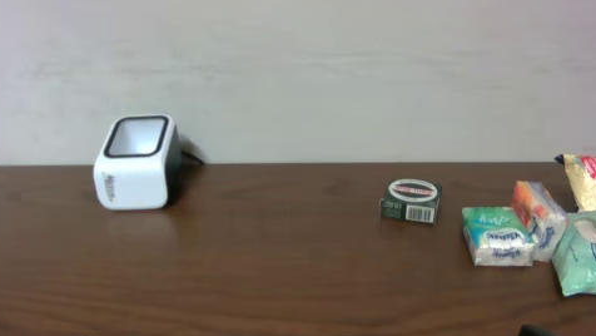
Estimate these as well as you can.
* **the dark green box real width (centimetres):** 6.2
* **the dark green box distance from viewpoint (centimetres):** 45.4
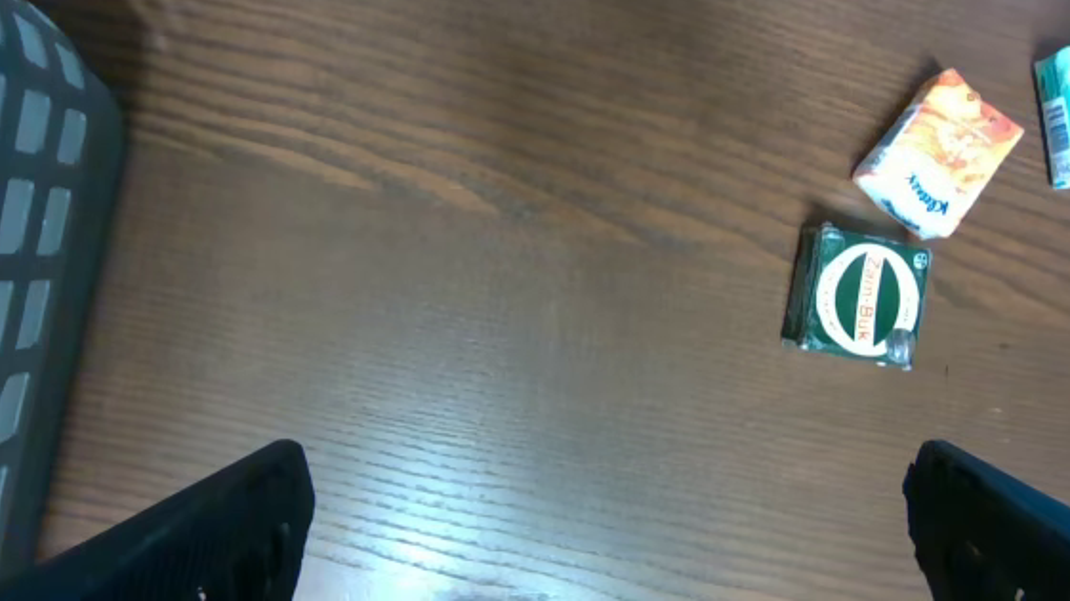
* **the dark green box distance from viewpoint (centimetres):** 30.9
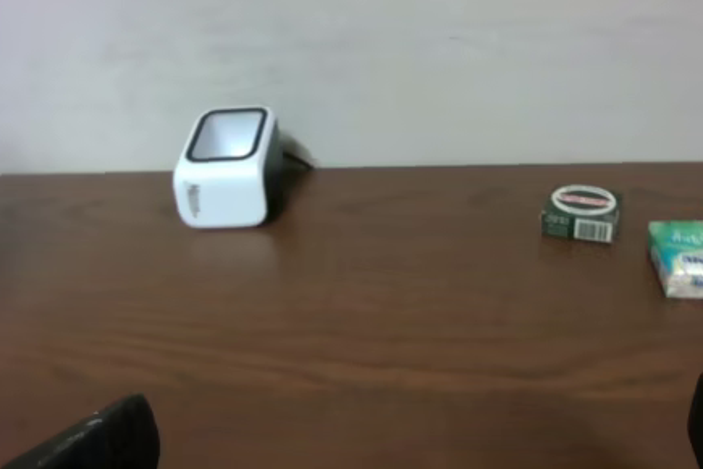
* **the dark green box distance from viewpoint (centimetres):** 45.7
